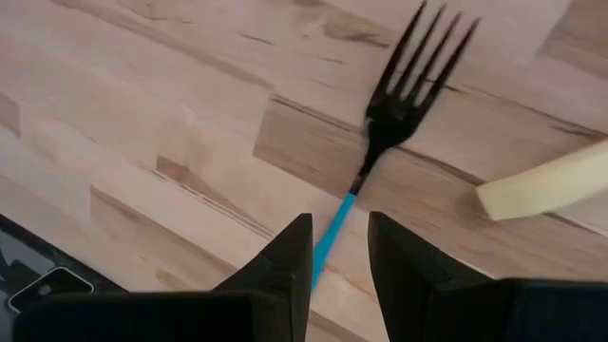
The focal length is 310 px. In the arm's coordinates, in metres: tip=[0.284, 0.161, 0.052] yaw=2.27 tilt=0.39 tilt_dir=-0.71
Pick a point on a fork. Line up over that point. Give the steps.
Fork: pixel (390, 116)
Where the gripper would land: (372, 164)
Offset right in the picture ≈ 0.006 m
Offset up in the picture ≈ 0.025 m
Picture right, in the arm's axes = (cos(yaw), sin(yaw)) = (cos(2.27), sin(2.27)) = (-0.644, 0.765)
Picture up, in the arm's axes = (-sin(yaw), cos(yaw)) = (-0.765, -0.644)
Move = offset right × picture right + offset up × picture up = 0.006 × (-0.644, 0.765) + 0.025 × (-0.765, -0.644) = (-0.023, -0.012) m
Goal = tip + move = (0.284, 0.161) + (-0.023, -0.012) = (0.261, 0.149) m
Distance to move = √((-0.023)² + (-0.012)²) = 0.026 m
Lined up to begin with (within 0.02 m)? 0.026 ≥ 0.02, so no
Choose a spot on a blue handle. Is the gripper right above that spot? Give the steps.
Blue handle: pixel (334, 233)
Where the gripper would land: (372, 164)
Offset right in the picture ≈ -0.018 m
Offset up in the picture ≈ -0.046 m
Picture right, in the arm's axes = (cos(yaw), sin(yaw)) = (cos(2.27), sin(2.27)) = (-0.644, 0.765)
Picture up, in the arm's axes = (-sin(yaw), cos(yaw)) = (-0.765, -0.644)
Move = offset right × picture right + offset up × picture up = -0.018 × (-0.644, 0.765) + (-0.046) × (-0.765, -0.644) = (0.047, 0.016) m
Goal = tip + move = (0.284, 0.161) + (0.047, 0.016) = (0.331, 0.177) m
Distance to move = √(0.047² + 0.016²) = 0.050 m
Lined up (within 0.02 m)? 0.050 ≥ 0.02, so no
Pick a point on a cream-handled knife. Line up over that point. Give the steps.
Cream-handled knife: pixel (546, 180)
Where the gripper would land: (372, 164)
Offset right in the picture ≈ 0.074 m
Offset up in the picture ≈ 0.004 m
Picture right, in the arm's axes = (cos(yaw), sin(yaw)) = (cos(2.27), sin(2.27)) = (-0.644, 0.765)
Picture up, in the arm's axes = (-sin(yaw), cos(yaw)) = (-0.765, -0.644)
Move = offset right × picture right + offset up × picture up = 0.074 × (-0.644, 0.765) + 0.004 × (-0.765, -0.644) = (-0.051, 0.054) m
Goal = tip + move = (0.284, 0.161) + (-0.051, 0.054) = (0.233, 0.215) m
Distance to move = √((-0.051)² + 0.054²) = 0.074 m
Lined up to begin with (within 0.02 m)? 0.074 ≥ 0.02, so no
